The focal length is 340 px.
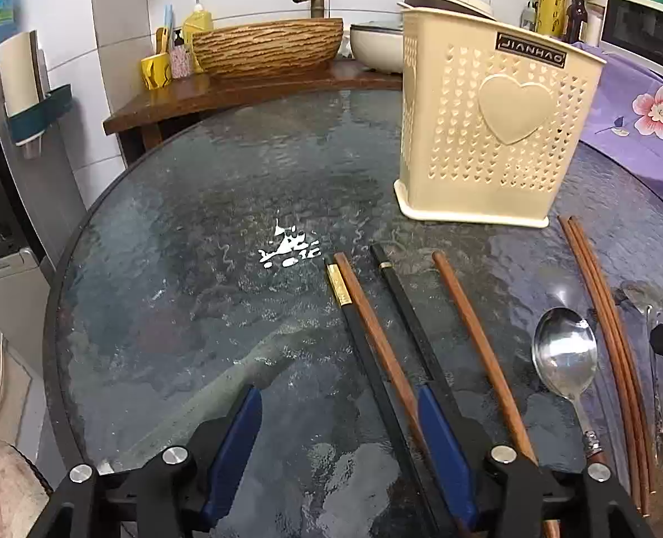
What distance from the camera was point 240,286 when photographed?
0.673ft

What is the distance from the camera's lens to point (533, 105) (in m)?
0.18

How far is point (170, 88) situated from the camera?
0.76 meters

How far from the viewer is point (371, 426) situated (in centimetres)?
13.9

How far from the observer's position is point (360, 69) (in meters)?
0.77

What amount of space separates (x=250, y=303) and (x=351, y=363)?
0.07m

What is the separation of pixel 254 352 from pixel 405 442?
8.7 centimetres

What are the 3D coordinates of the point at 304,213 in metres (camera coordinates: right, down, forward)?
(-0.021, -0.044, 0.264)

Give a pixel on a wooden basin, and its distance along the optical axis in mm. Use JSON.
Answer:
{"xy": [267, 45], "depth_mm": 617}

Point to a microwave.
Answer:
(659, 37)

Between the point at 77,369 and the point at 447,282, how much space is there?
231 mm

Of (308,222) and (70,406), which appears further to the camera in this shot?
(308,222)

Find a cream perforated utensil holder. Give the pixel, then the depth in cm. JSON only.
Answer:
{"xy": [492, 126], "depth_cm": 19.7}

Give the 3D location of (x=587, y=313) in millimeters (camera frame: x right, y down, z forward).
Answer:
(173, 26, 183)

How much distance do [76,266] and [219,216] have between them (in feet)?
0.44

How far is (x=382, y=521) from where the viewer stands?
0.350 feet

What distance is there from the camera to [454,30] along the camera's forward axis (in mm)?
156

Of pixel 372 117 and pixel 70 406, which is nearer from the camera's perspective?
pixel 70 406

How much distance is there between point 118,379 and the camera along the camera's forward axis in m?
0.15

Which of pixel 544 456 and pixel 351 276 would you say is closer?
pixel 544 456

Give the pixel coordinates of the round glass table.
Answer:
(175, 260)

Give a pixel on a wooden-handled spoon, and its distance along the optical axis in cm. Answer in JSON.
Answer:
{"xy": [565, 354], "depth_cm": 13.9}
